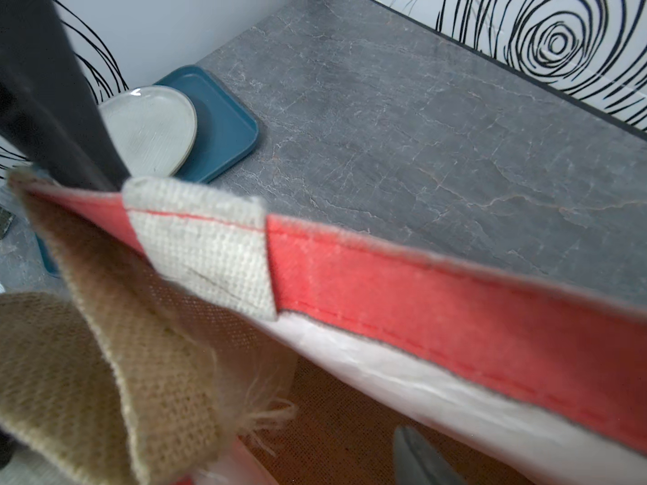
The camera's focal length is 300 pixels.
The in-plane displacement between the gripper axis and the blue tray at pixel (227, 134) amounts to 0.092m left and 0.058m up.
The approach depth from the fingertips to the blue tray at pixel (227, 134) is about 0.377m.
